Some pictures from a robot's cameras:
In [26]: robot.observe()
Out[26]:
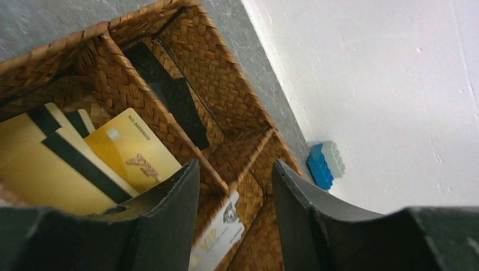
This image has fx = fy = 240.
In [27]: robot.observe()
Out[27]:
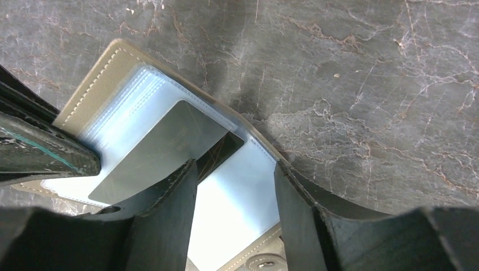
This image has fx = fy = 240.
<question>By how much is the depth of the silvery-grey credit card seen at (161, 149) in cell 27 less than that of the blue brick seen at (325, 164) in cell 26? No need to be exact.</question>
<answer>0.30m.</answer>
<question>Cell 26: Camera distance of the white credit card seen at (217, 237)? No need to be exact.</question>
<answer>About 0.27m.</answer>
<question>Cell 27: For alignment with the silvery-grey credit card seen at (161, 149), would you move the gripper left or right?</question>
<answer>Left.</answer>
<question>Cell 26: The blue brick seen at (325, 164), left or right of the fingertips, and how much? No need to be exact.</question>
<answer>Right 0.16m.</answer>
